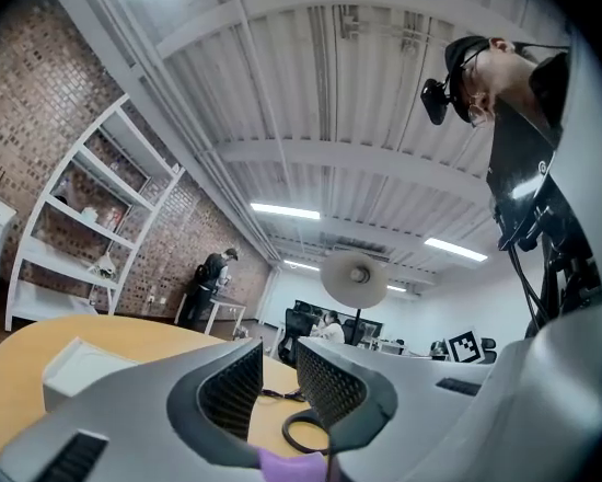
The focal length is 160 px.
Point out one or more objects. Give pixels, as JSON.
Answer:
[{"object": "cloth", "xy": [300, 478]}]

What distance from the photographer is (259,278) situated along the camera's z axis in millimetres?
5351

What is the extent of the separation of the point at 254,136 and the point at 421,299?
19.377ft

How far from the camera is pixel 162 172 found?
1.346 m

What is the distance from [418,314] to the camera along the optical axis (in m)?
4.218

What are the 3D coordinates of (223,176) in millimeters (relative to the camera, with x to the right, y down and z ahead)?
(-1238, -1068, 2427)

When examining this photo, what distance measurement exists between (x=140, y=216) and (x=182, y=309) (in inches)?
60.96

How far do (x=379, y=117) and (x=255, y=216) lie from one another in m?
3.054

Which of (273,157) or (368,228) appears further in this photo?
(368,228)

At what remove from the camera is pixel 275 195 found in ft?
10.453

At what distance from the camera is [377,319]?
14.459ft

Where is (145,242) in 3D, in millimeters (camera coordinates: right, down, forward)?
(-2028, -4, 1607)

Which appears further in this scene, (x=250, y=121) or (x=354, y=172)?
(x=354, y=172)

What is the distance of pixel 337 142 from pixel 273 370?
2280 mm

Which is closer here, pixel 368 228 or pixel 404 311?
pixel 368 228

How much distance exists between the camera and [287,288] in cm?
488.7

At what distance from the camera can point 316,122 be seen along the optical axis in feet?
5.634

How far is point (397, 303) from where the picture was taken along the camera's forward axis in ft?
14.686
